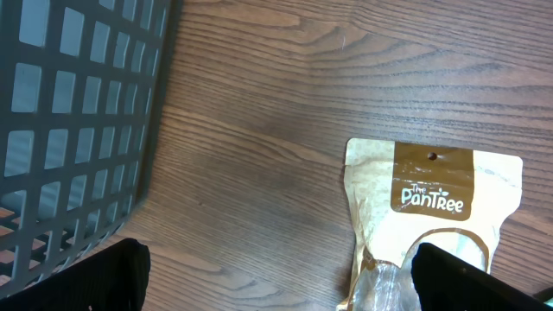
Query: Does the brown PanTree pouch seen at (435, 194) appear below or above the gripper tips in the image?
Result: above
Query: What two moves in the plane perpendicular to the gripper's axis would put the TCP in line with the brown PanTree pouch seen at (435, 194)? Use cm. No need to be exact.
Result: 14 centimeters right / 7 centimeters down
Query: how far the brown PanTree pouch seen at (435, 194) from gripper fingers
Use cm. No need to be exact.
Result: 21 centimeters
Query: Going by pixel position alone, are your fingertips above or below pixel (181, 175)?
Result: below
